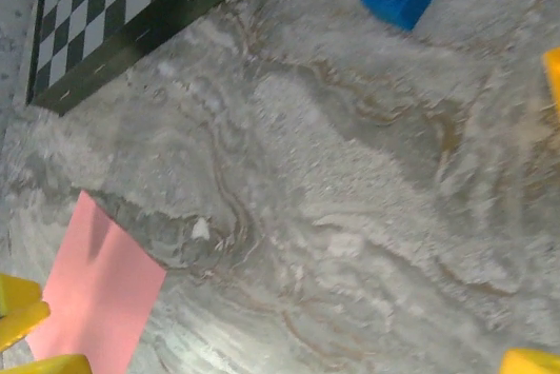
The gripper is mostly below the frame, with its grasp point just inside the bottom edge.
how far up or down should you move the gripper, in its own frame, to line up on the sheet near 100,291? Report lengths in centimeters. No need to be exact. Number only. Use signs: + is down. 17
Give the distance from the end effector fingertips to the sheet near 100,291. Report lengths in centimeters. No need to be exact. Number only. 37
